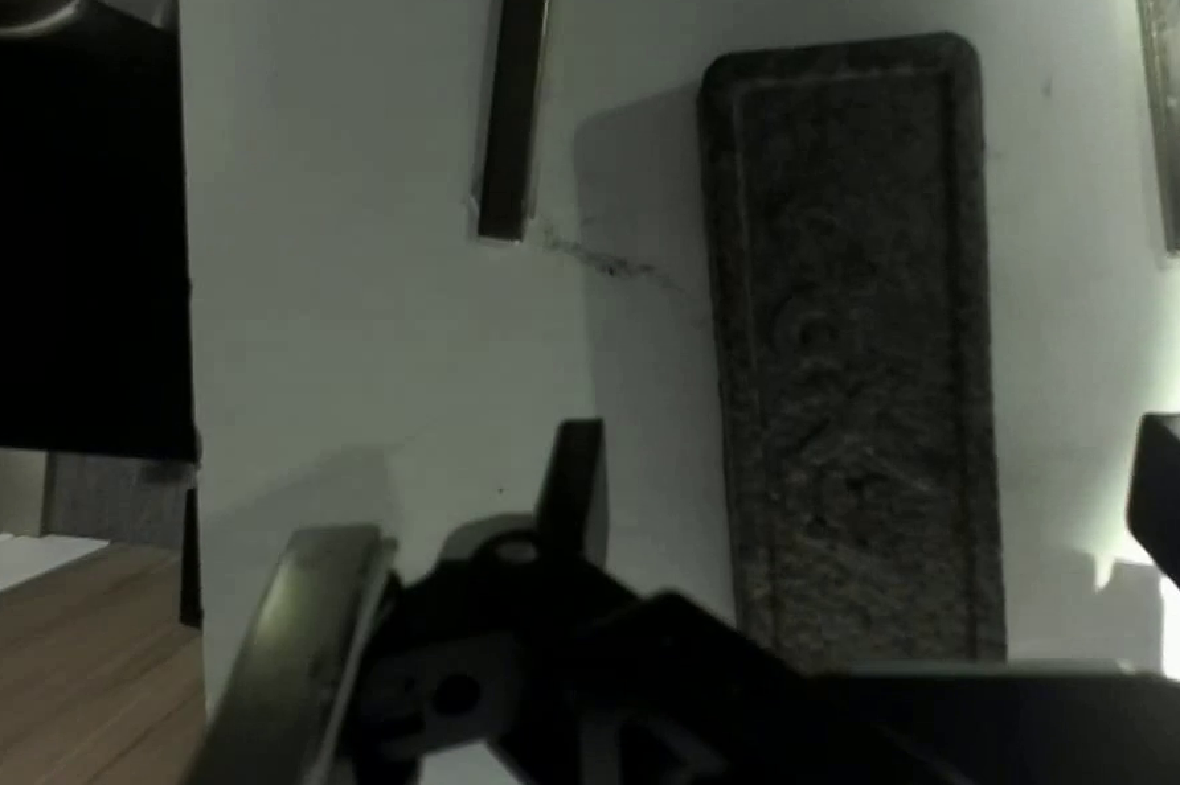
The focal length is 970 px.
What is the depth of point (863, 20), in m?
0.20
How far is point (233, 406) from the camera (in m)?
0.22
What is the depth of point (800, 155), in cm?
17.5
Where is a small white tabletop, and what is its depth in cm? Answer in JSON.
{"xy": [369, 325], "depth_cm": 21.3}
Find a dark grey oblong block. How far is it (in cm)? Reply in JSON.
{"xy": [852, 312], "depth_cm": 17.7}
